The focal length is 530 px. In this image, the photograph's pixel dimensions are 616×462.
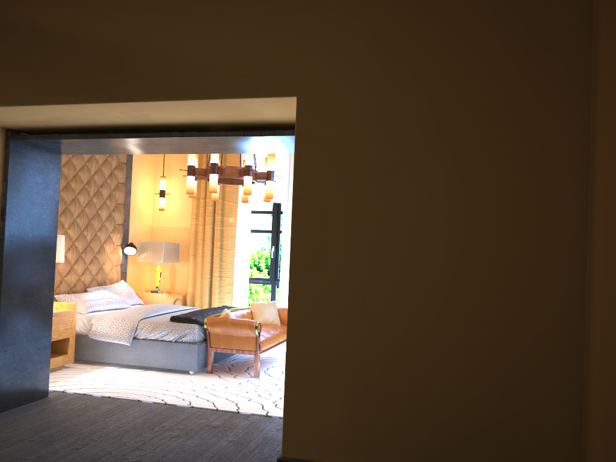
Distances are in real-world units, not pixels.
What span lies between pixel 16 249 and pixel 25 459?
5.57 feet

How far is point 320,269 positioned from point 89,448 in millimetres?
1990

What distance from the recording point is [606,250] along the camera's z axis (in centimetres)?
234

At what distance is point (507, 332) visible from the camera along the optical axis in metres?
2.68

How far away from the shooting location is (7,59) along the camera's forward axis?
11.4 ft

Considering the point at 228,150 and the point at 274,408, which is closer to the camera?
the point at 228,150

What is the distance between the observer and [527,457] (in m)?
2.64

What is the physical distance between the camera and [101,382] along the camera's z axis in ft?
16.9

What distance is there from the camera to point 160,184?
8260mm

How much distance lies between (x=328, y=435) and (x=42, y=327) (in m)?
2.90

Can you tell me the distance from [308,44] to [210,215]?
532 cm

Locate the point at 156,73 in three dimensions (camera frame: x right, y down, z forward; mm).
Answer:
(-916, -1016, 3215)

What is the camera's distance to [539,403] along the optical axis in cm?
263

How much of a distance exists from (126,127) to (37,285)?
1.60 metres

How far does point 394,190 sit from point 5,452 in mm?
2895

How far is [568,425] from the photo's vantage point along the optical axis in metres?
2.60

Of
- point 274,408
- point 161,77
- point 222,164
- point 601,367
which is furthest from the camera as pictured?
point 222,164

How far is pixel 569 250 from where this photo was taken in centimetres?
263

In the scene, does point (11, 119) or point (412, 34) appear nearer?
point (412, 34)

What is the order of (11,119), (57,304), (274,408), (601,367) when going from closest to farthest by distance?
(601,367) < (11,119) < (274,408) < (57,304)

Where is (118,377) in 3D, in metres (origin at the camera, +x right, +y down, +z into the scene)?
(-1.92, 1.37, 5.38)

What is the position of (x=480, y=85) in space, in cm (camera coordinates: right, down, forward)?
(89, -81, 276)

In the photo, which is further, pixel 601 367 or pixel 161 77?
pixel 161 77
